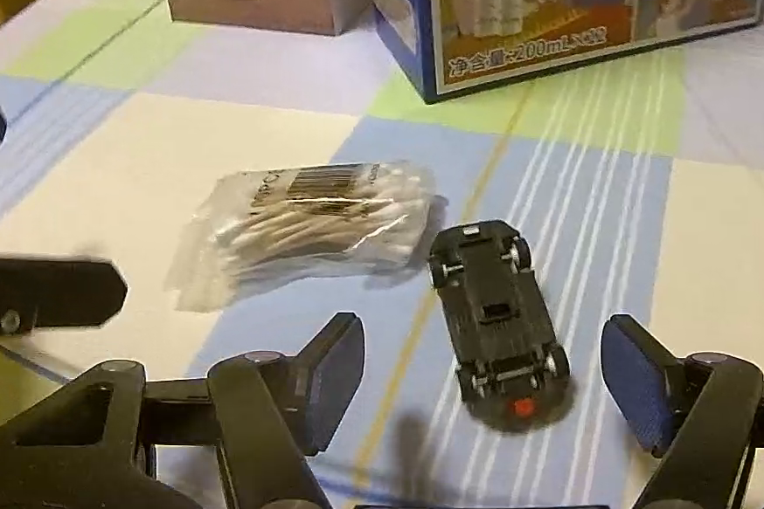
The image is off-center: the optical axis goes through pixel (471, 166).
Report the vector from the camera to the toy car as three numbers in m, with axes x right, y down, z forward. (0.010, 0.058, 0.187)
